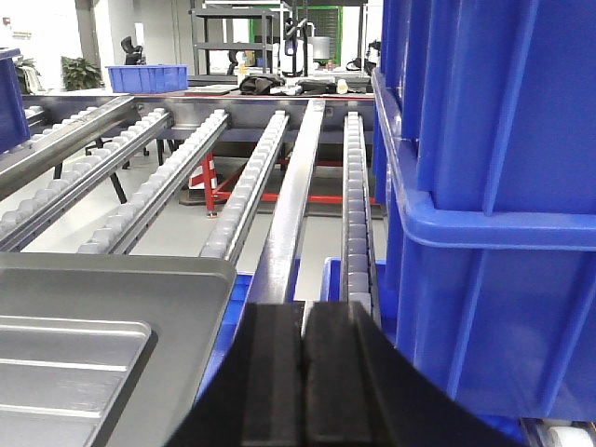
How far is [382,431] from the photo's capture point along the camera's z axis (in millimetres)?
68

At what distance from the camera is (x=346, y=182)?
0.771 metres

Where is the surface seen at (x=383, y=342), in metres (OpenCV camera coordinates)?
(0.017, 0.027, 0.093)

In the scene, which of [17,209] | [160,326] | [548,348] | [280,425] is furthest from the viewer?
[17,209]

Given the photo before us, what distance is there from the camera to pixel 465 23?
0.760 ft

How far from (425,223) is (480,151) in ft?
0.167

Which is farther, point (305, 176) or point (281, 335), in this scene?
point (305, 176)

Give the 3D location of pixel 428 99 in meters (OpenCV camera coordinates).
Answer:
(0.077, -0.064, 0.270)

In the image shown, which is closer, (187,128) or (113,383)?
(113,383)

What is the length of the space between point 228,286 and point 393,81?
1.153ft

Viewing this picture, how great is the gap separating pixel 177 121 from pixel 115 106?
14.9 centimetres

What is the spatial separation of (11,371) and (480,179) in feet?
1.215

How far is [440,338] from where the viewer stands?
1.001 feet

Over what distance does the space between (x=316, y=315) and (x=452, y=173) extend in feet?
0.599

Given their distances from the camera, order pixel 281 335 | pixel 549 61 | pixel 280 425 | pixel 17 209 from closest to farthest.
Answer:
1. pixel 280 425
2. pixel 281 335
3. pixel 549 61
4. pixel 17 209

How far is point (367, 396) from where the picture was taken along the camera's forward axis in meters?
0.078

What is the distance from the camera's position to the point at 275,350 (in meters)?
0.091

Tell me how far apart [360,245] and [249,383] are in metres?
0.508

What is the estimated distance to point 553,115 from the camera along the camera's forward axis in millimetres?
246

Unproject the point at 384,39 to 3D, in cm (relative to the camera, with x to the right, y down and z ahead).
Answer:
(11.8, -23.2, 63.3)

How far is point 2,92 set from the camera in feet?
2.706

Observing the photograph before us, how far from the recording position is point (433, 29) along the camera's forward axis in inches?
10.72

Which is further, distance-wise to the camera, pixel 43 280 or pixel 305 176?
pixel 305 176
